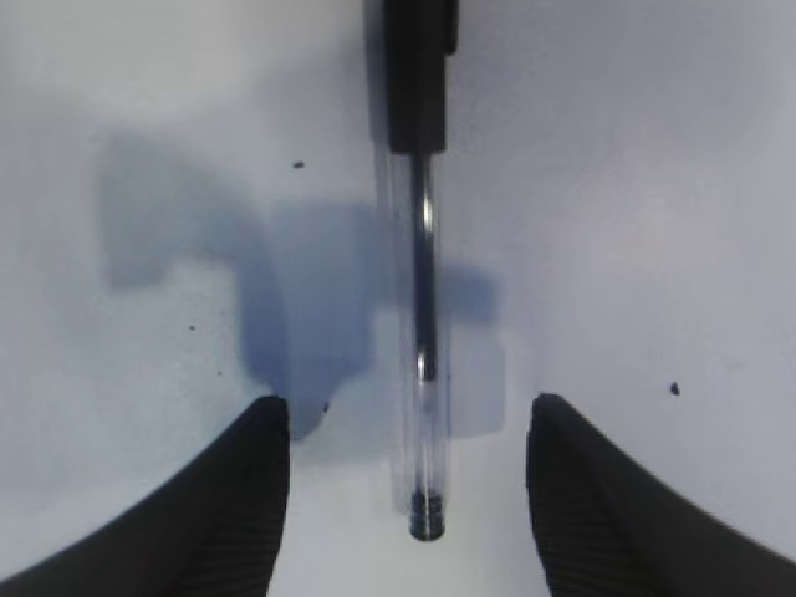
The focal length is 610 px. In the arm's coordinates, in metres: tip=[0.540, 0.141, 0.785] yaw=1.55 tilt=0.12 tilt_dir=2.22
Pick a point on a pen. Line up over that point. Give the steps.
Pen: pixel (421, 27)
Going straight down, the gripper lands at: (405, 416)
Error right in the picture ≈ 0.001 m
Error up in the picture ≈ 0.076 m
Picture right, in the arm's axes = (cos(yaw), sin(yaw)) = (cos(1.55), sin(1.55)) = (0.021, 1.000)
Picture up, in the arm's axes = (-sin(yaw), cos(yaw)) = (-1.000, 0.021)
Move = error right * picture right + error up * picture up = 0.001 * (0.021, 1.000) + 0.076 * (-1.000, 0.021) = (-0.076, 0.003) m
Goal = tip + move = (0.540, 0.141) + (-0.076, 0.003) = (0.464, 0.144) m
Length of the move = sqrt((-0.076)^2 + 0.003^2) = 0.076 m
Already lined up (within 0.02 m)? 0.076 >= 0.02, so no
